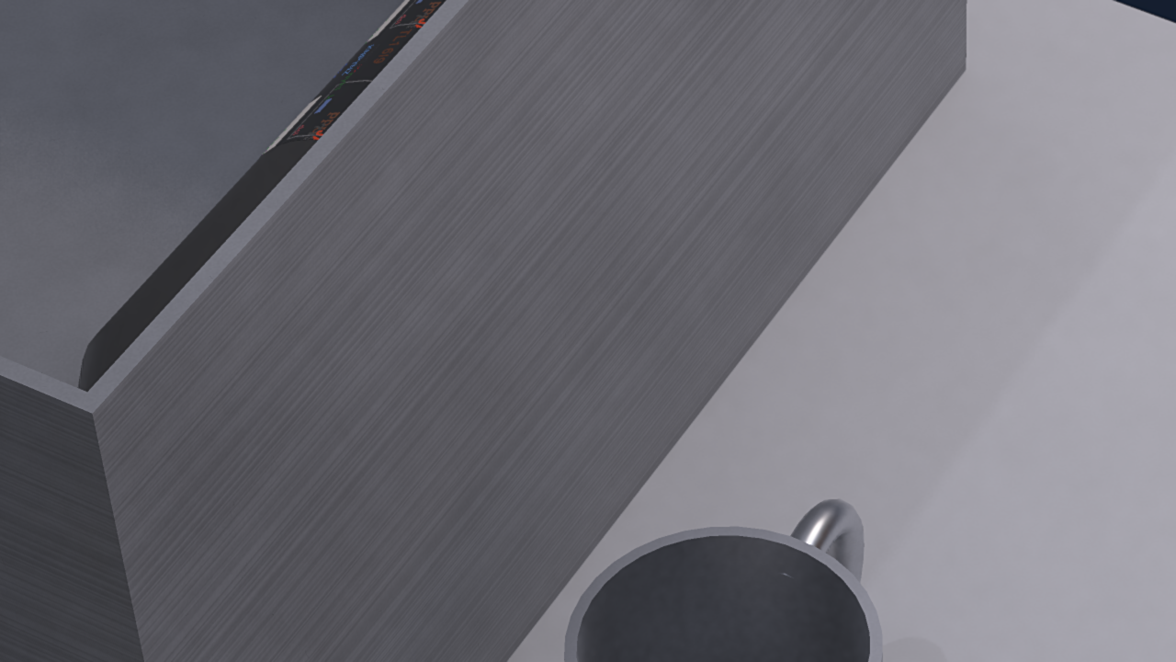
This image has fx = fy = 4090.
the depth at point 280,362? In inches, please. Return JSON.

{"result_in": 36.2}

Estimate the distance between the camera and point 171,75. In inches, please. Return JSON.

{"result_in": 49.5}

Looking at this photo, what's the depth of point 737,203? In inches, please. Return JSON.

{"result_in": 44.1}

Who's closer to the camera, point 227,642 or point 827,89? Return JSON.

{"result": "point 227,642"}

What depth does the camera see point 598,595 at? In inches, please. Return JSON.

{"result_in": 39.4}

What's the distance from my viewpoint to point 697,343? In inches, please. Return JSON.

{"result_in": 44.5}

Point 697,343 to point 280,362, how far? In inches, please. Return JSON.

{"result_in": 9.2}

